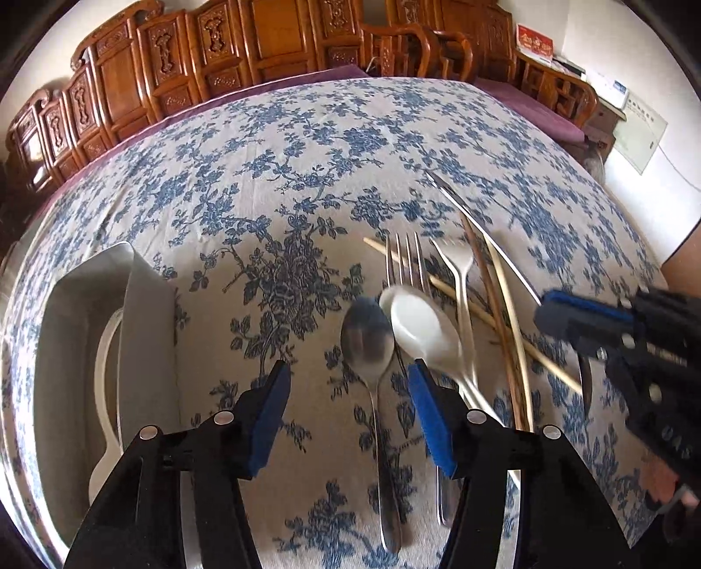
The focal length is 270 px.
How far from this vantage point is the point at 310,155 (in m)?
0.248

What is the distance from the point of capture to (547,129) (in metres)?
0.576

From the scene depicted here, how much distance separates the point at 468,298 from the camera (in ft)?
0.528

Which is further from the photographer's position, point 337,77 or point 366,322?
point 337,77

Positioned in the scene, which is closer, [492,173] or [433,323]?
[433,323]

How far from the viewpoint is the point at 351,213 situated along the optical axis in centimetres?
20.2

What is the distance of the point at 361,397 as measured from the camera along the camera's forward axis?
0.137 meters

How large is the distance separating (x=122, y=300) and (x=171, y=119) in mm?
990

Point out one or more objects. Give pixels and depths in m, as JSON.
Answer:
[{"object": "white tablecloth", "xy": [272, 184], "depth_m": 0.226}, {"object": "grey tray", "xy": [149, 315], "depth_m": 0.127}]

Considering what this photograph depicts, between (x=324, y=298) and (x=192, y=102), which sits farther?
(x=192, y=102)

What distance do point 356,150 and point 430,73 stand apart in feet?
1.635

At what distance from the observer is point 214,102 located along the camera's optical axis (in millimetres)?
689

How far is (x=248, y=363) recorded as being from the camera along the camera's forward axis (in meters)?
0.147

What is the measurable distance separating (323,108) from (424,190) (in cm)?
22.9

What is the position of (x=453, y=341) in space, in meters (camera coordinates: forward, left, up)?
(0.132, -0.054, -0.023)

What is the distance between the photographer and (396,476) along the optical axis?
0.115 meters

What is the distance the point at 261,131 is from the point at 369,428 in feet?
1.149

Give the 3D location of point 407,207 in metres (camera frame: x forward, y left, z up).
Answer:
(0.205, -0.046, 0.073)
